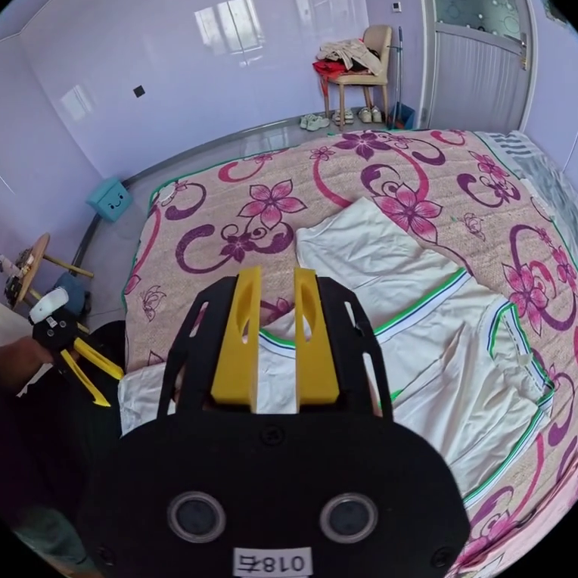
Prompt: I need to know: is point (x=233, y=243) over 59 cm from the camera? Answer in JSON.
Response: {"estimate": false}

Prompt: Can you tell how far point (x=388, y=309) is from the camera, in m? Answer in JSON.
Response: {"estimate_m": 0.287}

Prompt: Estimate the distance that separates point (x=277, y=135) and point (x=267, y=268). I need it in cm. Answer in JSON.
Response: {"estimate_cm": 189.5}

